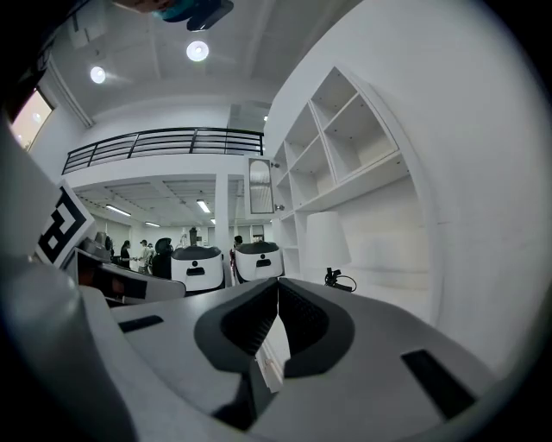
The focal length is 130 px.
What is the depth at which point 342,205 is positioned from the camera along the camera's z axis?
81.2 centimetres

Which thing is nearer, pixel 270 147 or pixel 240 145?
pixel 270 147

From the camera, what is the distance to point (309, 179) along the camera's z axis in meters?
1.02

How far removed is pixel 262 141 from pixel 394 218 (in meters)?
3.28

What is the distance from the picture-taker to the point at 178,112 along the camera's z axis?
257.9 cm

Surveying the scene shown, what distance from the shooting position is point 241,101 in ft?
9.96

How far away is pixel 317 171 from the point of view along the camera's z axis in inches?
39.64

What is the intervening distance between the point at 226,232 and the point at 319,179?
173.2 centimetres

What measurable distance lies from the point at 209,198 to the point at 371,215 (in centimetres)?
406.2

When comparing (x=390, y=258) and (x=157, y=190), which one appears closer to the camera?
(x=390, y=258)

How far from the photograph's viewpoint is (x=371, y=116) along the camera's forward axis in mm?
450

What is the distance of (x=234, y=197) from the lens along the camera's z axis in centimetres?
366.2

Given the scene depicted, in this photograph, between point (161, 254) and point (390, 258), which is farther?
point (161, 254)

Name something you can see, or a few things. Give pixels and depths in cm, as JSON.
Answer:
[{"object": "shade", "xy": [329, 241], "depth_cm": 38.8}]

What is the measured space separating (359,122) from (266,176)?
89.8 centimetres

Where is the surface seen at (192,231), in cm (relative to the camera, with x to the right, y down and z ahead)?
(-98.7, 16.1, 136.0)

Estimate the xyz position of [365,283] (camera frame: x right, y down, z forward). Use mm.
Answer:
(498, 372, 612)

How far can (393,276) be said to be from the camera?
479 mm
